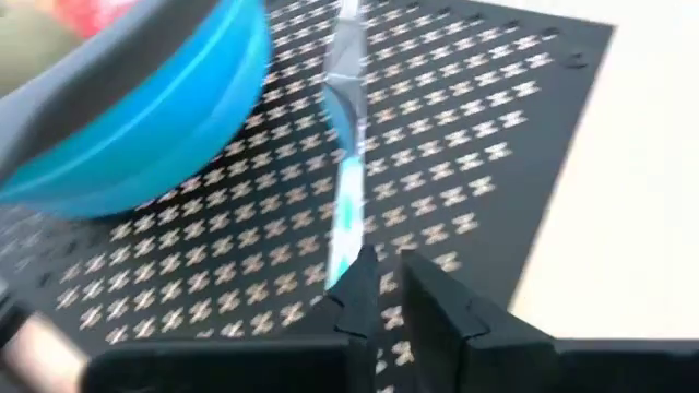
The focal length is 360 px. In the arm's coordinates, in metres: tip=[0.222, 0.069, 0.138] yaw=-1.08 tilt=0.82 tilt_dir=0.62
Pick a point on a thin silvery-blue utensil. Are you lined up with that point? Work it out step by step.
Thin silvery-blue utensil: at (347, 143)
Where the gripper would land if lowered straight down: (386, 268)
Offset right in the image ≈ -0.013 m
Offset up in the image ≈ 0.050 m
Image right, in the arm's axes = (cos(yaw), sin(yaw)) = (cos(-1.08), sin(-1.08)) = (0.471, -0.882)
Image up, in the arm's axes = (-sin(yaw), cos(yaw)) = (0.882, 0.471)
Move = offset right × image right + offset up × image up = -0.013 × (0.471, -0.882) + 0.050 × (0.882, 0.471) = (0.038, 0.035) m
Goal = tip + move = (0.222, 0.069) + (0.038, 0.035) = (0.260, 0.104) m
Length of the move = √(0.038² + 0.035²) = 0.052 m
Lined up (within 0.02 m)? 0.052 ≥ 0.02, so no
